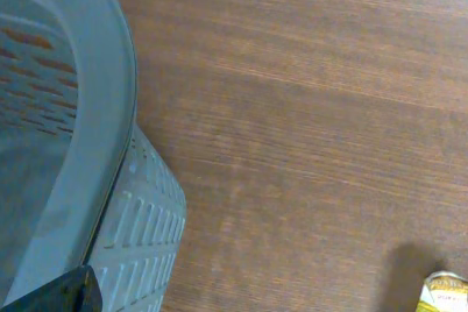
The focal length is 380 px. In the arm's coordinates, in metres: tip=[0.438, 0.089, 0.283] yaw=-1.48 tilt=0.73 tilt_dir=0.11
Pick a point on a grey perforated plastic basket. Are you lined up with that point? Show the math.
Grey perforated plastic basket: pixel (2, 217)
Going straight down, the gripper lands at: (290, 266)
Offset right in the image ≈ -0.283 m
Offset up in the image ≈ 0.042 m
Image right, in the arm's axes = (cos(yaw), sin(yaw)) = (cos(-1.48), sin(-1.48)) = (0.091, -0.996)
Image up, in the arm's axes = (-sin(yaw), cos(yaw)) = (0.996, 0.091)
Move = offset right × image right + offset up × image up = -0.283 × (0.091, -0.996) + 0.042 × (0.996, 0.091) = (0.016, 0.286) m
Goal = tip + move = (0.438, 0.089) + (0.016, 0.286) = (0.454, 0.375) m
Distance to move = √(0.016² + 0.286²) = 0.286 m
Lined up (within 0.02 m)? 0.286 ≥ 0.02, so no
